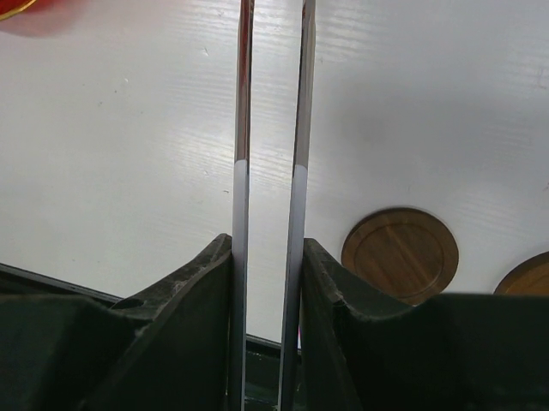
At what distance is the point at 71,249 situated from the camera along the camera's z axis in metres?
0.34

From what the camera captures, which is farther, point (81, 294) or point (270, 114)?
point (81, 294)

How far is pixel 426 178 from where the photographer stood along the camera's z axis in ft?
0.81

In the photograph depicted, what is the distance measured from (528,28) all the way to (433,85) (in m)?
0.06

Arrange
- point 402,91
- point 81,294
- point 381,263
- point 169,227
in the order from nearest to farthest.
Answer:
point 402,91 → point 381,263 → point 169,227 → point 81,294

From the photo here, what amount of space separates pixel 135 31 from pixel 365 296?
258 millimetres

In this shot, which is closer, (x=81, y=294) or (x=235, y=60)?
(x=235, y=60)

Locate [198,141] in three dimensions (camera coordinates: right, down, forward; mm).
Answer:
(-59, -49, 270)

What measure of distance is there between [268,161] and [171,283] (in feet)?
0.61

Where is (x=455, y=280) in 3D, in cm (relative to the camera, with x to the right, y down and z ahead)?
(15.0, 6.3, 27.3)

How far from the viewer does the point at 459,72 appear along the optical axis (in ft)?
0.72

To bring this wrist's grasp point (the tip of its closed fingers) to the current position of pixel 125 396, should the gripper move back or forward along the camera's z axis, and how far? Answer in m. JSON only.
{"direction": "back", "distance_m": 0.112}

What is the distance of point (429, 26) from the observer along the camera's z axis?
0.21m

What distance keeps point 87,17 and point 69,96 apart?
0.07m

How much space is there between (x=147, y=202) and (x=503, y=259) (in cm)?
29.7

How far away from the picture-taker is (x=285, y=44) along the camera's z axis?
0.765 feet

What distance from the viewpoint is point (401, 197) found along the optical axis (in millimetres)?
257

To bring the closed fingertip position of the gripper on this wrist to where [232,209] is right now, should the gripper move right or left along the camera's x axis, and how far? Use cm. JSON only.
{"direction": "left", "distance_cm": 3.2}

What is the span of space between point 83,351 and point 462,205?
27.2 cm

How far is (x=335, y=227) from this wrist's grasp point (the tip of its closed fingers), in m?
0.14

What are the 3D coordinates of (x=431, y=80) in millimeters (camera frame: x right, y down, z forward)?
(108, -82, 225)

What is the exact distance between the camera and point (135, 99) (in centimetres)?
26.7

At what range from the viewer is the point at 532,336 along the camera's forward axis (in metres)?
0.03

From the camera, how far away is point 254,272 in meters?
0.30

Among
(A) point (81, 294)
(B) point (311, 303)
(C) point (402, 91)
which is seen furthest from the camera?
(A) point (81, 294)

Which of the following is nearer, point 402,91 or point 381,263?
point 402,91

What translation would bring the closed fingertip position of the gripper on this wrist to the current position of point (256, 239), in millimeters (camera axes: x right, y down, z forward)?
(-11, 13, 143)
